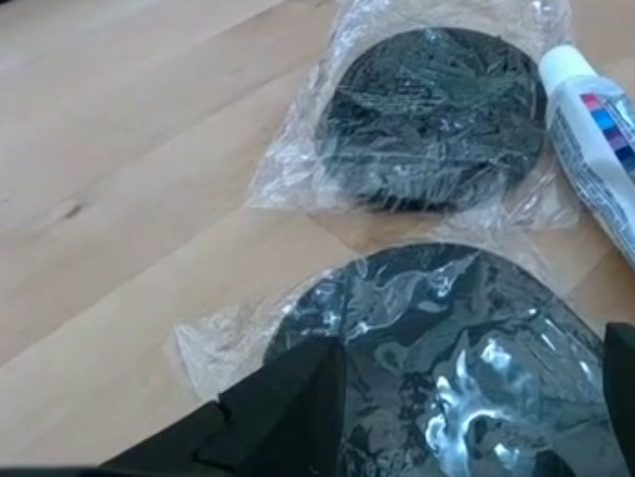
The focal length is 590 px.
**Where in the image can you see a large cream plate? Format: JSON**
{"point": null}

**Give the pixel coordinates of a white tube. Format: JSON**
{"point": [628, 181]}

